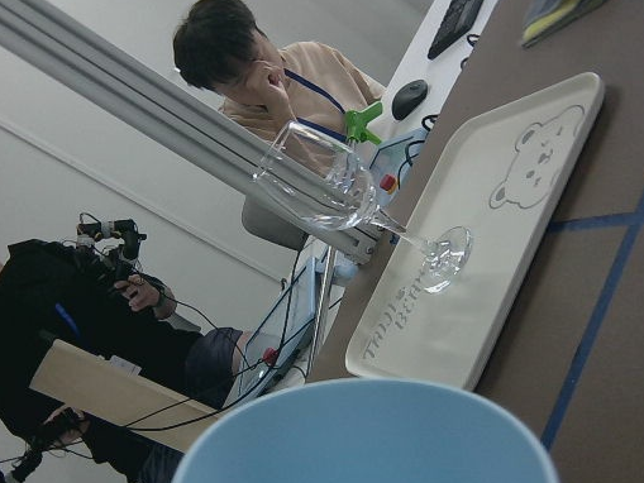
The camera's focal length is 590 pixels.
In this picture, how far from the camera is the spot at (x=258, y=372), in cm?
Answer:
112.0 cm
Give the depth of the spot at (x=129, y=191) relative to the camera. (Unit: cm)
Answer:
243.4 cm
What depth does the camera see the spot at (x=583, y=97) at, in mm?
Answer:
497 mm
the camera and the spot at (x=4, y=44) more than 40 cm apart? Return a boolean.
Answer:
True
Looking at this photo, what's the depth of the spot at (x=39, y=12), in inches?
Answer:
23.2 in
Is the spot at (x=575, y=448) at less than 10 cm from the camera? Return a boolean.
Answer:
False
